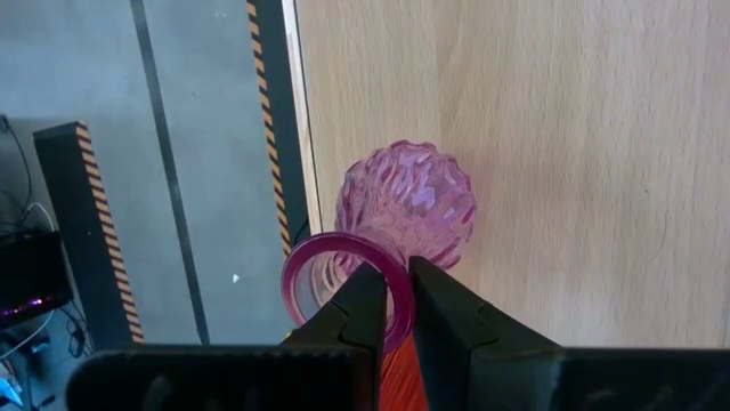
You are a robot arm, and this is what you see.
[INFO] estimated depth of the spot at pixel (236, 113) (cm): 143.7
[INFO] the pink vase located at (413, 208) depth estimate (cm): 12.1
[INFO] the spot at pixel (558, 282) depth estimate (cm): 18.2
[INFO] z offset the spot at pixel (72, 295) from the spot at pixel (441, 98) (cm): 204.9
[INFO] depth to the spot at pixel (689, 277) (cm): 16.0
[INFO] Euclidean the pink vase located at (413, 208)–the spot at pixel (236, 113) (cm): 146.4
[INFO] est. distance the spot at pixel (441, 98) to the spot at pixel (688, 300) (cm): 14.4
